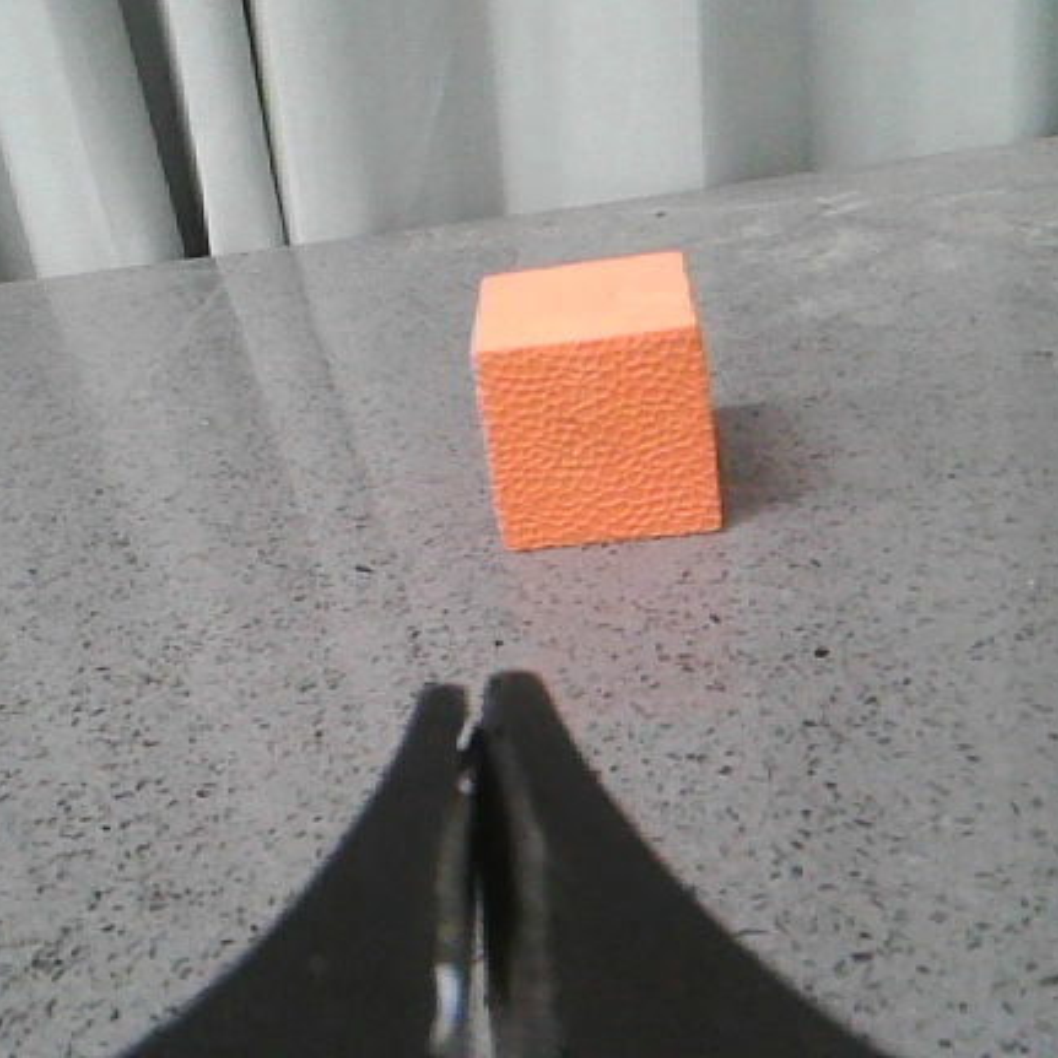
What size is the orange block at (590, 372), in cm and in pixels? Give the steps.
Real size ~ 8.2 cm
Opposite edges: (576, 263), (612, 538)
Size in pixels = sqrt((612 - 576)**2 + (538 - 263)**2) = 277 px
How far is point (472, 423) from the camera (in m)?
0.42
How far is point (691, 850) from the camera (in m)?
0.22
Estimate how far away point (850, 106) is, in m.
0.63
